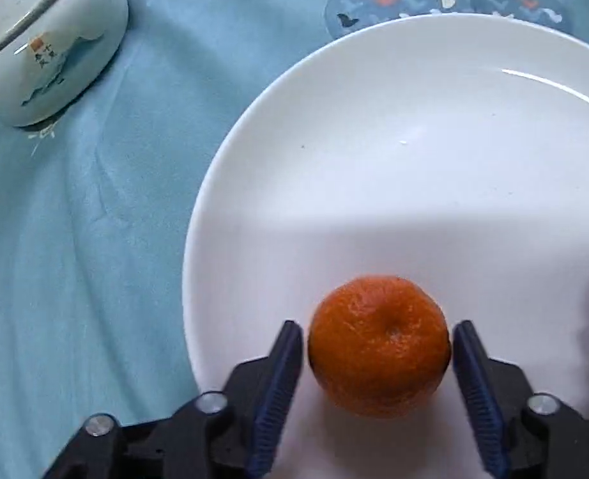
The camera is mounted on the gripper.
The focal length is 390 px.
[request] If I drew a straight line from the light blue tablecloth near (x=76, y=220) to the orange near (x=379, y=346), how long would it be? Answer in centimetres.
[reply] 17.4 cm
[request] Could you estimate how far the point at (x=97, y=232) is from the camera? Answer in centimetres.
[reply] 18.5 cm
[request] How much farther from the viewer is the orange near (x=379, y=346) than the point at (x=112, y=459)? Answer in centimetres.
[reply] 3.9 cm
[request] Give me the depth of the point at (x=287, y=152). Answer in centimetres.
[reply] 16.6 cm
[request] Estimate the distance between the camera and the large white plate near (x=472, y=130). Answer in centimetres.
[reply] 16.8 cm
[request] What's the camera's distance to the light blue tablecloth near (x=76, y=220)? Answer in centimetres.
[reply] 19.2 cm
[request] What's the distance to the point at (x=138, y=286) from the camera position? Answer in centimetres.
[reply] 17.2 cm
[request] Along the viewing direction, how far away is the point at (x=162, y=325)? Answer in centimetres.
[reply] 16.5 cm
